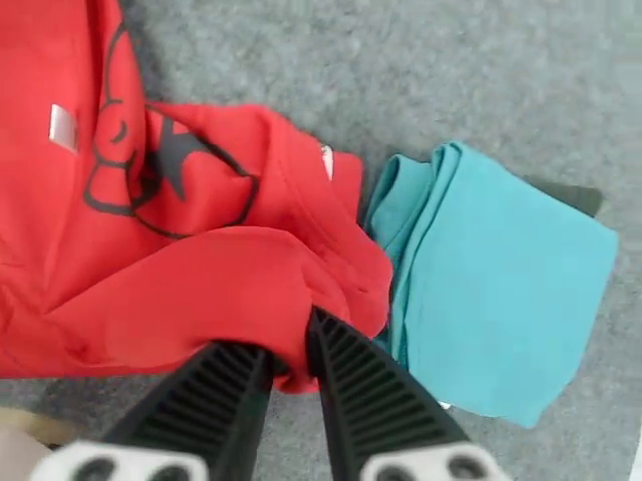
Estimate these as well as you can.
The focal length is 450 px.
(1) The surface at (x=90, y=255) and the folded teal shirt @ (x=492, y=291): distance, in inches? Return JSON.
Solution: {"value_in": 8.4}
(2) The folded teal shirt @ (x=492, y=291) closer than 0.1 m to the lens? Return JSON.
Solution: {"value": false}
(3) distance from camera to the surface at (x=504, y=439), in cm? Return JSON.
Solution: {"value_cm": 34.2}
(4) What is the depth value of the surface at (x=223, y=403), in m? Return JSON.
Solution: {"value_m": 0.092}
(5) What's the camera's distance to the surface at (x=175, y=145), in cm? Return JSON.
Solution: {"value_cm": 18.8}
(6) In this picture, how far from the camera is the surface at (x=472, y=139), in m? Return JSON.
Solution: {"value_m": 0.315}
